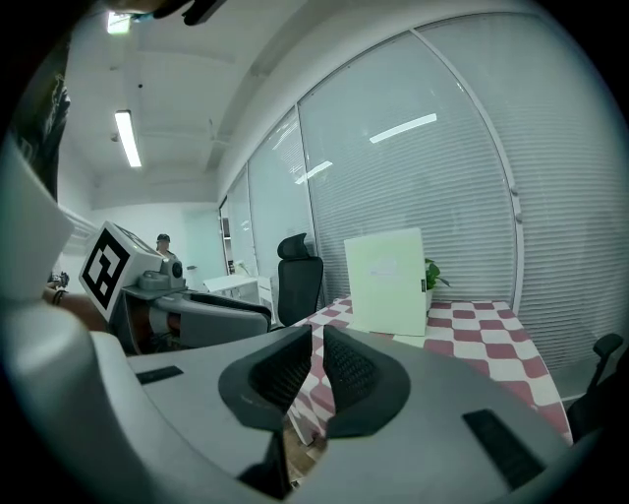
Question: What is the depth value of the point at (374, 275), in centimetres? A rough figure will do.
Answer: 44

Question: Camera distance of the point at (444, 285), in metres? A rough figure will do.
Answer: 0.54

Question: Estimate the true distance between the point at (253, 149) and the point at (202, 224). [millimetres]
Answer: 2473

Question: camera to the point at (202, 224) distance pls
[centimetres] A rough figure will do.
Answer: 306

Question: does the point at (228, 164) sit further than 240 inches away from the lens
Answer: no

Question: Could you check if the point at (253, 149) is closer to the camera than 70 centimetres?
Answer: no

